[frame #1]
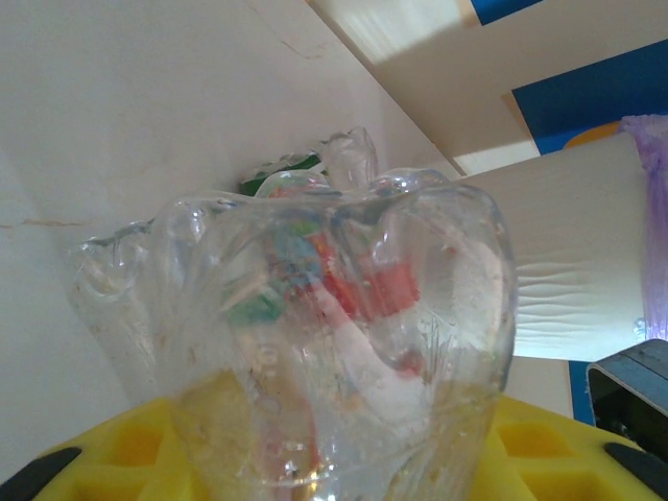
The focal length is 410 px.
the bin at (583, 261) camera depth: 36.8 cm
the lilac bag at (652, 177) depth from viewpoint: 34.4 cm
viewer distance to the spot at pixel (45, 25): 20.4 cm
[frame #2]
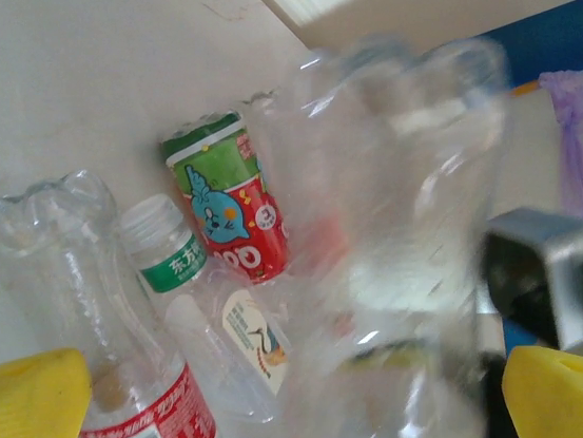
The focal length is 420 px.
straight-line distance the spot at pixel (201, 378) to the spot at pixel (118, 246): 13.1 cm
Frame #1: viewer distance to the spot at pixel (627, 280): 34.8 cm
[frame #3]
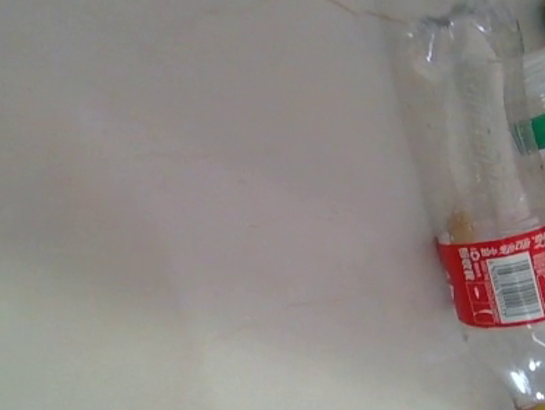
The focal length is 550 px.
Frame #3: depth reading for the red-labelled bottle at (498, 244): 27.0 cm
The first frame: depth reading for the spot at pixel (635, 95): 53.3 cm
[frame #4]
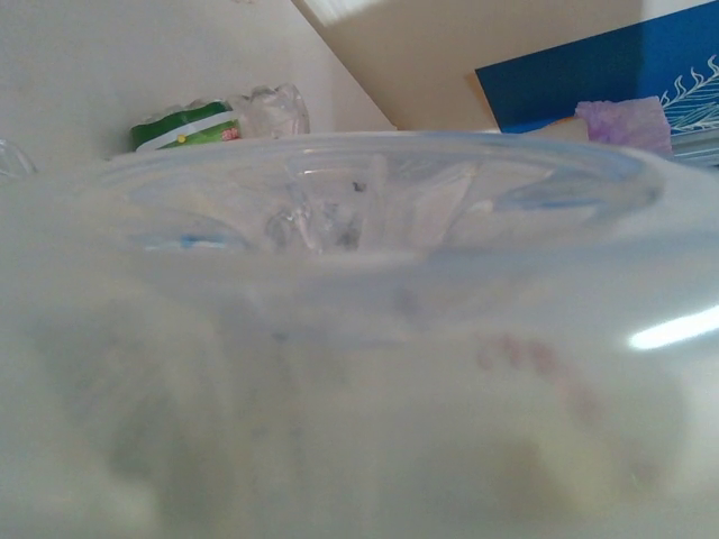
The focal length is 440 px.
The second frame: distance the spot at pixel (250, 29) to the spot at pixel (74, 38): 20.5 cm
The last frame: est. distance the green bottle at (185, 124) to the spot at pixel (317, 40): 28.1 cm
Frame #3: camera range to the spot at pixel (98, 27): 24.8 cm
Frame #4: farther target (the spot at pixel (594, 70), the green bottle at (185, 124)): the spot at pixel (594, 70)
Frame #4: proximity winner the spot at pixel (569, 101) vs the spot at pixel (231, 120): the spot at pixel (231, 120)
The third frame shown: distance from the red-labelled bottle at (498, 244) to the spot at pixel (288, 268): 10.3 cm
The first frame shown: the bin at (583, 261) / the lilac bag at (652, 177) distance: 8.7 cm
